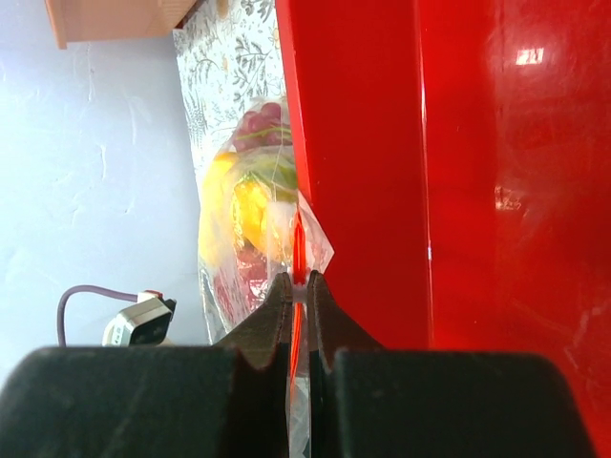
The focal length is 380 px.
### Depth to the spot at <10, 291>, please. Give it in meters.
~0.633 meters

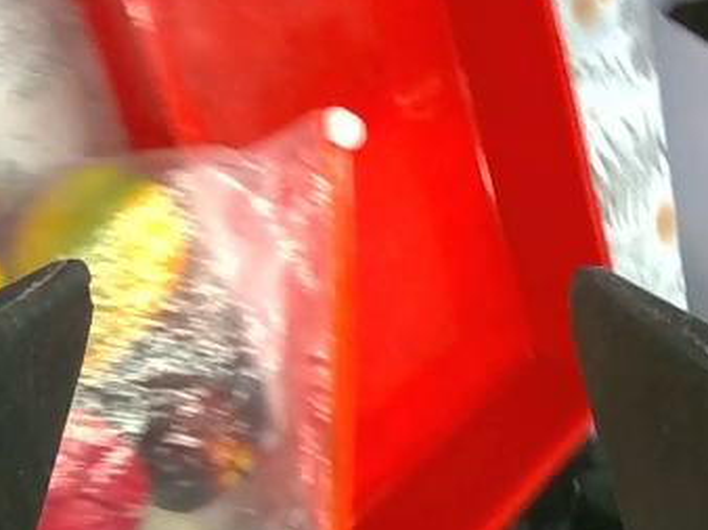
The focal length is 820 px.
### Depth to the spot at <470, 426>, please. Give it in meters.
~0.579 meters

